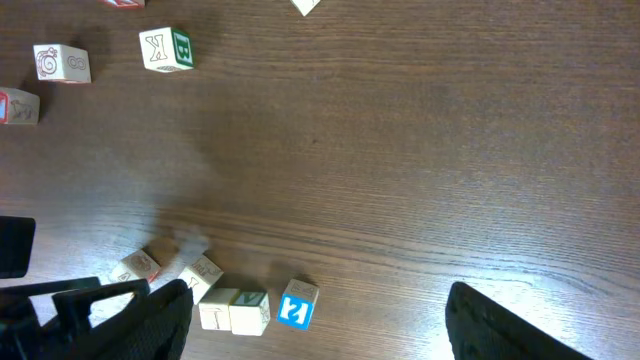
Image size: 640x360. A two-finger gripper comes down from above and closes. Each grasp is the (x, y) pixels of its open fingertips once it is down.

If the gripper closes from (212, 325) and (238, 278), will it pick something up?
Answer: Yes

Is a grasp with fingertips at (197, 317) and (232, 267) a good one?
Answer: Yes

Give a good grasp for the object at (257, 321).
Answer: [[220, 332], [249, 276]]

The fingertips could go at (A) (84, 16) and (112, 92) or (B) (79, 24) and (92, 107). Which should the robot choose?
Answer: B

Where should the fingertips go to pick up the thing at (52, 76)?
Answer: [[58, 30], [89, 103]]

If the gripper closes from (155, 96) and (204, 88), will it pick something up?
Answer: No

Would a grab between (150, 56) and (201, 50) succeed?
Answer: Yes

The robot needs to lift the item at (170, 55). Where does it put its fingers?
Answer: [[139, 56], [212, 49]]

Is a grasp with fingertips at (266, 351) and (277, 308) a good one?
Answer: No

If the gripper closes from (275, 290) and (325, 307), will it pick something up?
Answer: Yes

